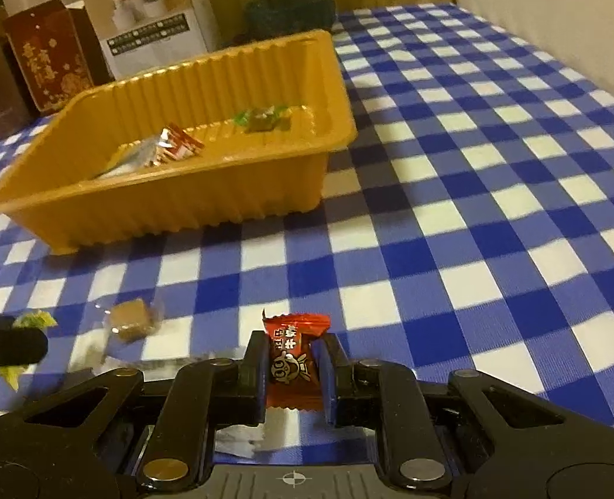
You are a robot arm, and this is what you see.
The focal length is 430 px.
[request] What's the depth to the red candy packet located at [295, 355] in m? Format: JSON
[reply] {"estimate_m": 0.130}
[request] What depth does the camera see the surface at [136, 402] at in m? Format: JSON
[reply] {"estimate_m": 0.080}
[request] Compute the norm of the vector from the red candy packet located at [295, 355] to the surface at [470, 426]. (Unit: m) Format: JSON
[reply] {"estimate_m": 0.067}
[request] Out of the surface at [117, 95] and the surface at [470, 426], which one is the farther away? Format: JSON
[reply] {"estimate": "surface at [117, 95]"}
[request] Tell me the distance between the surface at [322, 171] and the surface at [530, 115]. (Unit: m) Format: JSON
[reply] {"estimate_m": 0.212}
[request] Looking at this photo, is the surface at [322, 171] or the surface at [507, 74] farther from where the picture was taken? Format: JSON
[reply] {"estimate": "surface at [507, 74]"}
[request] Looking at this photo, is the surface at [530, 115] farther from the camera than the surface at [335, 29]? Format: JSON
[reply] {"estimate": false}
[request] how far the surface at [136, 402] from the surface at [335, 29]
(Unit: m) Format: JSON
[reply] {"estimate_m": 0.610}
